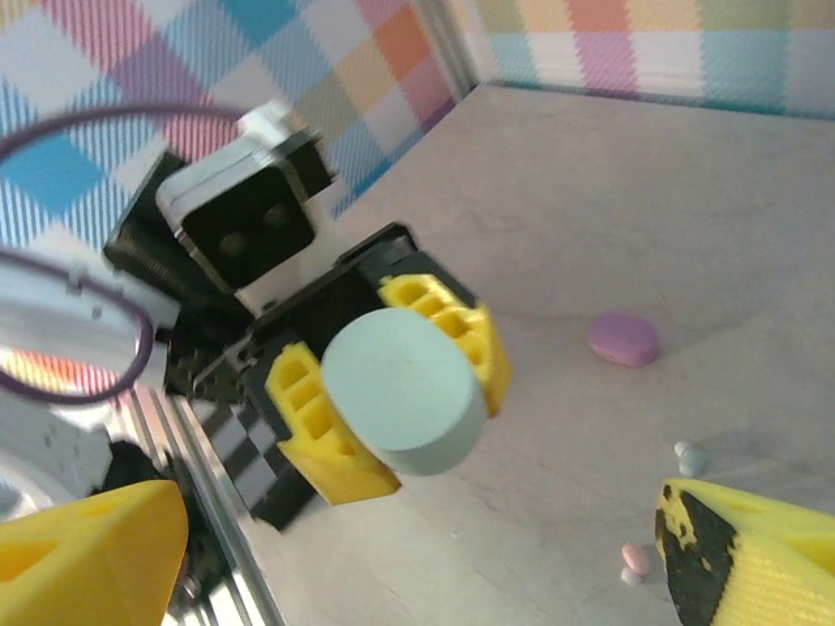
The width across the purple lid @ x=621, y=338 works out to 6.0 cm.
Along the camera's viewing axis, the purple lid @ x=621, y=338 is 43.9 cm out.
